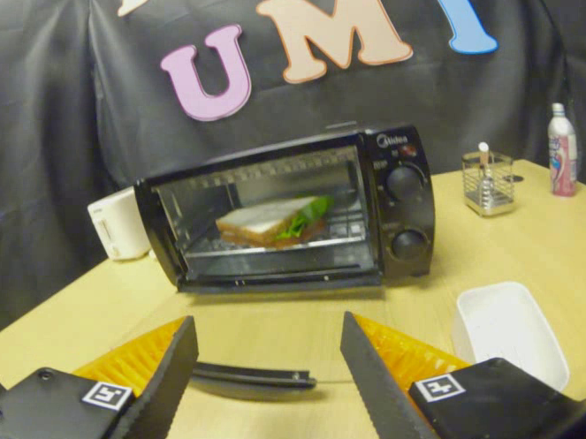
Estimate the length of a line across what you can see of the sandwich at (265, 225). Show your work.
Real span: about 13.3 cm
Endpoints: (219, 232), (323, 217)
Span in pixels = sqrt((323 - 219)^2 + (232 - 217)^2) = 105 px
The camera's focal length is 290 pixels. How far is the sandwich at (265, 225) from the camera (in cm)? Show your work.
Distance = focal length * real span / span in pixels = 290 * 13.3 / 105 = 36.7 cm
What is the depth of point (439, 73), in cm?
57.8
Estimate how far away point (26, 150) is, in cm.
64.5
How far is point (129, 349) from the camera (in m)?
0.100
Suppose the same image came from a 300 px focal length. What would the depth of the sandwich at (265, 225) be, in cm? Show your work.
Distance = focal length * real span / span in pixels = 300 * 13.3 / 105 = 38.0 cm
